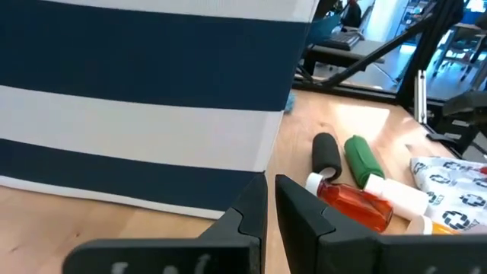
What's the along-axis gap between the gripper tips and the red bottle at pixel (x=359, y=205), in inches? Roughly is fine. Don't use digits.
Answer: six inches
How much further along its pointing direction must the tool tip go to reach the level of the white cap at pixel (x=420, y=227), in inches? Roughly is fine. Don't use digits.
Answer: four inches
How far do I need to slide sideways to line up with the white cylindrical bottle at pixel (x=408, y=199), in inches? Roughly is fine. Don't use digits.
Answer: right: eight inches
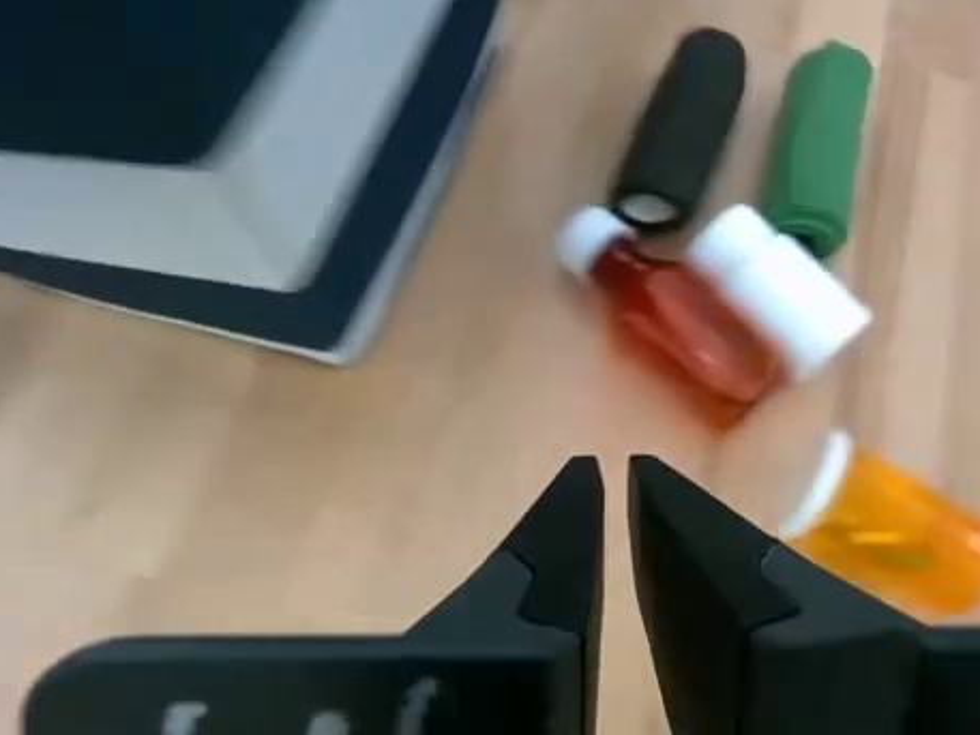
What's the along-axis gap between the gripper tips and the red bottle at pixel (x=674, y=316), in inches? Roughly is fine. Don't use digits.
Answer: seven inches
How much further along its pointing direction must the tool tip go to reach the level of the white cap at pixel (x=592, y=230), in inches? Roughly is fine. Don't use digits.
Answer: eight inches
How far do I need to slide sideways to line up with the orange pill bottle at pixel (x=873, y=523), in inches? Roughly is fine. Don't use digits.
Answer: right: four inches
